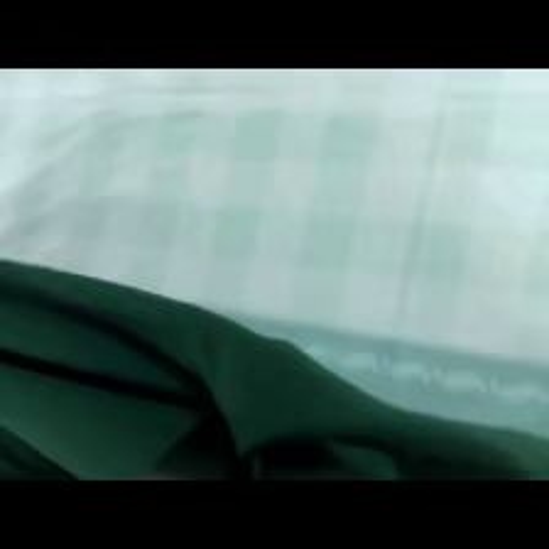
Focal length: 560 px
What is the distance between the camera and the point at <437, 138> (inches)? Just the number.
15.3

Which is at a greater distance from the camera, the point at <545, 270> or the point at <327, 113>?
point at <327, 113>

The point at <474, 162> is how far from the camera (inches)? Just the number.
14.7

